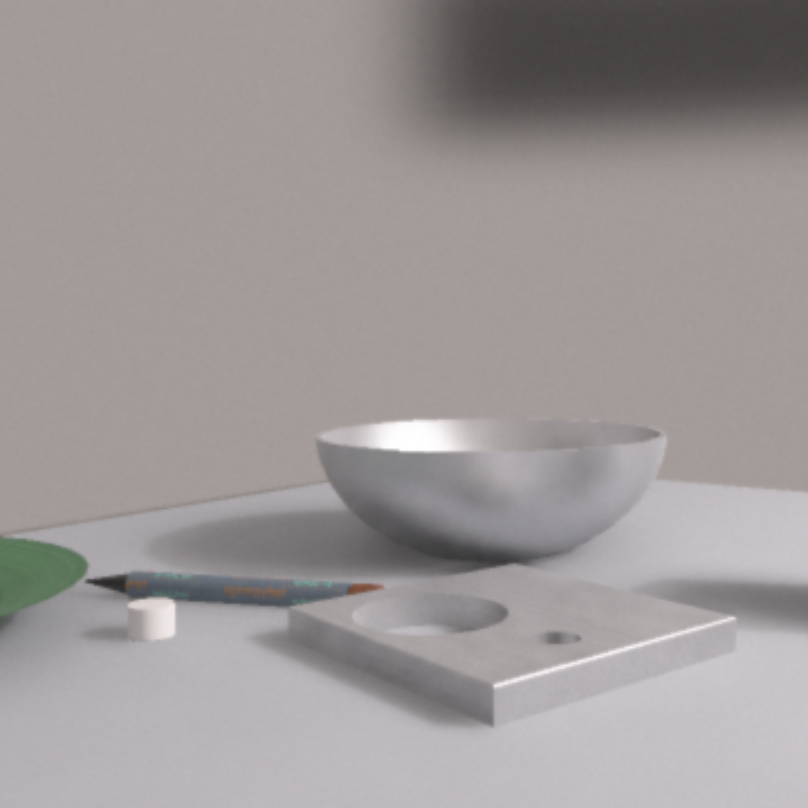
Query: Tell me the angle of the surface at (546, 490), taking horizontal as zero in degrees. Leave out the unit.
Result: 67
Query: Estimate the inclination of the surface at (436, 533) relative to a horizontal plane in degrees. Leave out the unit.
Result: 42
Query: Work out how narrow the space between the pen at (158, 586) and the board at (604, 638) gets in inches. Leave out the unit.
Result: 0.2
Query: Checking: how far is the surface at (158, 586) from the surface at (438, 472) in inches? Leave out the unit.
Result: 4.6
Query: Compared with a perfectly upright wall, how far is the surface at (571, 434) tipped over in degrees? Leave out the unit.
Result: 12
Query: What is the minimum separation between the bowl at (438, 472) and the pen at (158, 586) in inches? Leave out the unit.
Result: 2.1
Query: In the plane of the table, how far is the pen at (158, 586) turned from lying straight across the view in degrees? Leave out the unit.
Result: 19
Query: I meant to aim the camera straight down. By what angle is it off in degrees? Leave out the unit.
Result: 86
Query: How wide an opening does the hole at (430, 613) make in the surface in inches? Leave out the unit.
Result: 2.0
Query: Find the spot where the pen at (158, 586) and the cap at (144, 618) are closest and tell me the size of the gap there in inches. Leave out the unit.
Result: 1.3
